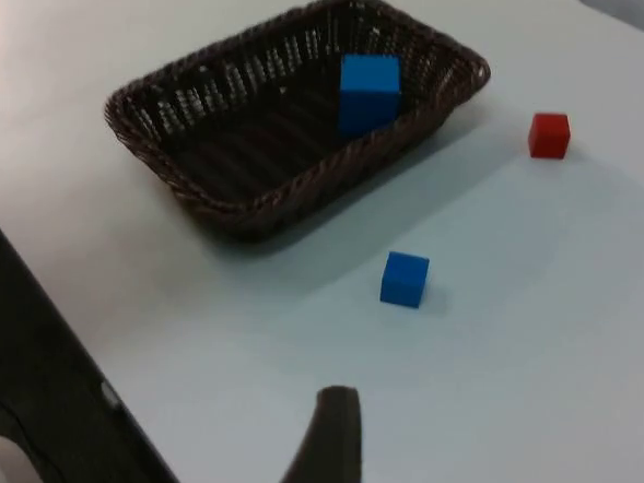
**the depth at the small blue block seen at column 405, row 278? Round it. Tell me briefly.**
Approximately 0.46 meters.

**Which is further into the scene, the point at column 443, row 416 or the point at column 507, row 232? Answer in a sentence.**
The point at column 507, row 232 is further away.

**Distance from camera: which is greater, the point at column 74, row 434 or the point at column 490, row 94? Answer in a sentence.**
I think the point at column 74, row 434.

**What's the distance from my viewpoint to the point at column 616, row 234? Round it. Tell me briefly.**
0.53 meters from the camera.

